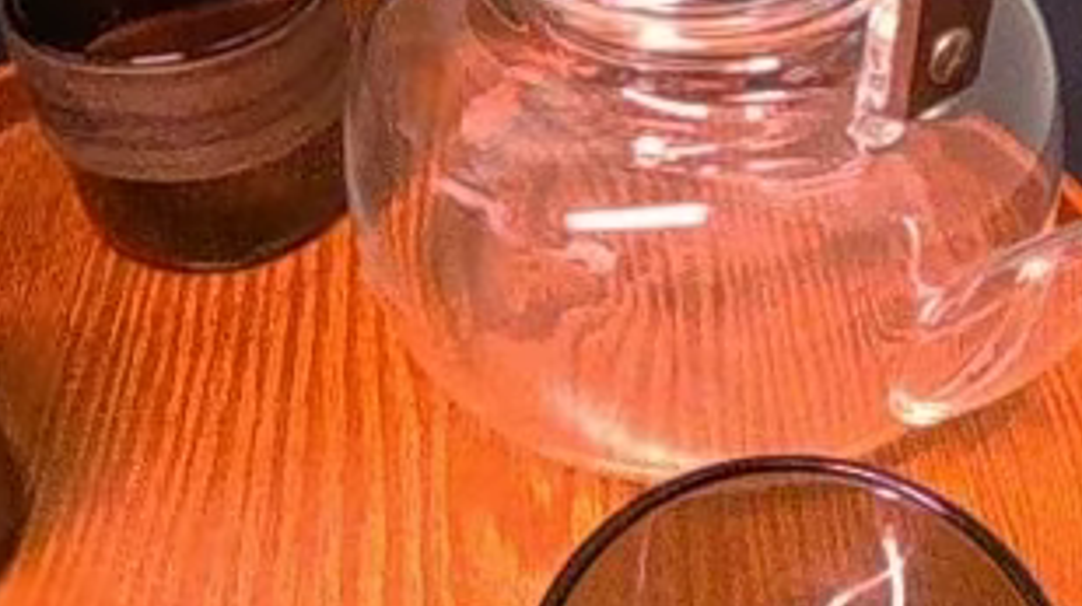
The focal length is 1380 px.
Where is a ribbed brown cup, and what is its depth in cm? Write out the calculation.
Pixel: (180, 82)
Opposite edges: (49, 144), (348, 15)
Span in pixels = sqrt((348 - 49)^2 + (144 - 15)^2) = 326 px
Physical span ≈ 6.8 cm
Depth = focal length * physical span / span in pixels = 1380 * 6.8 / 326 = 28.8 cm
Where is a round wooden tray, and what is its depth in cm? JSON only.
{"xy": [316, 555], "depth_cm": 26.0}
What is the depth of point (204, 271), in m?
0.31
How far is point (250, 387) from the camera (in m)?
0.29
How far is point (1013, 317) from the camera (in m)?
0.23
